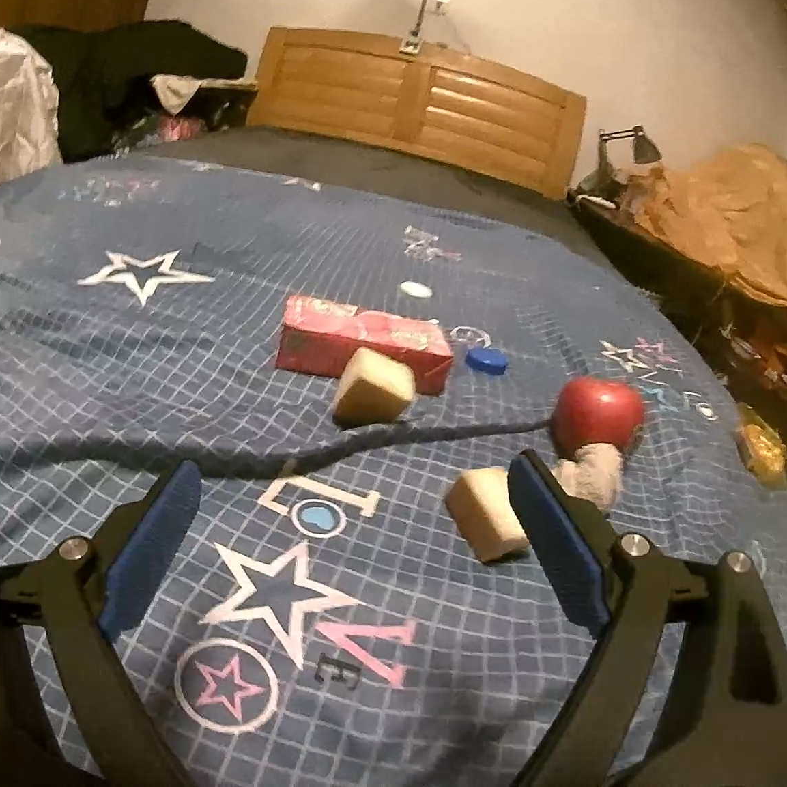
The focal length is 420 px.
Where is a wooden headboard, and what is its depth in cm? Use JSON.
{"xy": [444, 104], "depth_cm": 153.3}
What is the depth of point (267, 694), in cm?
11.7
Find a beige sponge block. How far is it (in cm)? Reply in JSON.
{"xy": [478, 504], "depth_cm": 20.8}
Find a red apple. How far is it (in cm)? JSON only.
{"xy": [596, 409], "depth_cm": 26.1}
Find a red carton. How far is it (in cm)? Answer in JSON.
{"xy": [323, 335], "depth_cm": 29.4}
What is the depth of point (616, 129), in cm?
141.6
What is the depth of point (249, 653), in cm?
13.1
